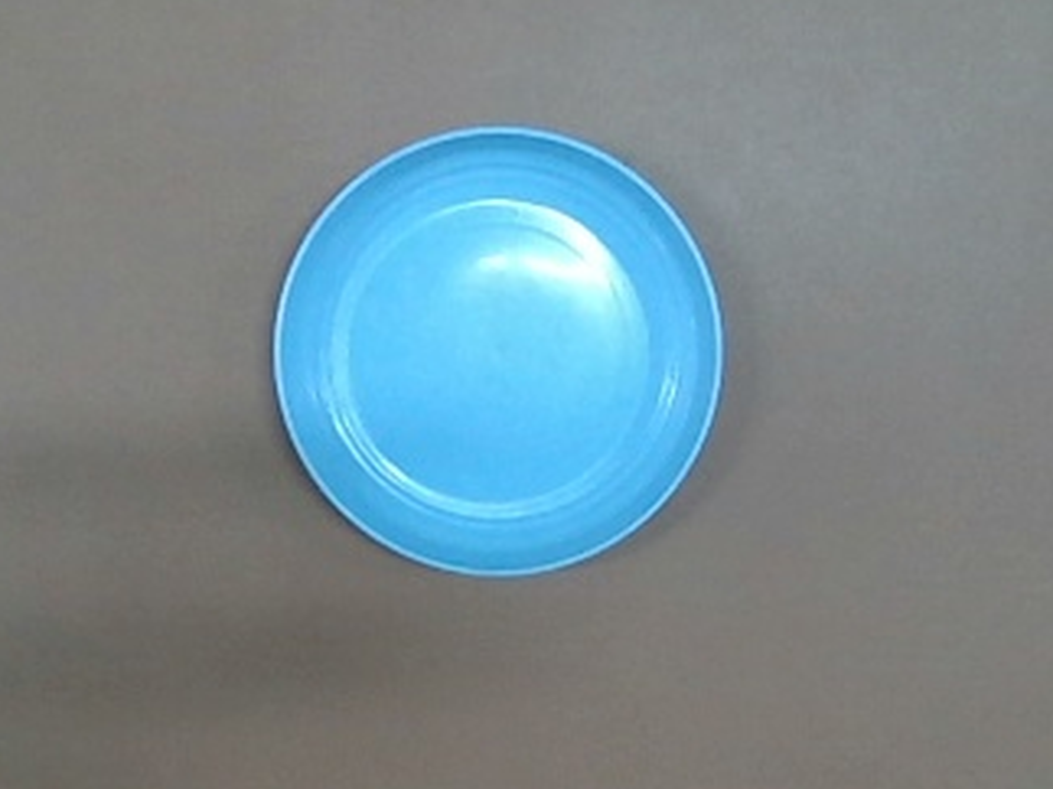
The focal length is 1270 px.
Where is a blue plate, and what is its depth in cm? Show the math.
Location: (497, 317)
Endpoints: (275, 350), (722, 350)
Size in the image = 722 - 275 = 447 px
Real size ≈ 19.6 cm
Depth = focal length · real size / size in the image = 1270 · 19.6 / 447 = 55.7 cm
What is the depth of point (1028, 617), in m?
0.59
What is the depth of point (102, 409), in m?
0.59
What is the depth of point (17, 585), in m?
0.60
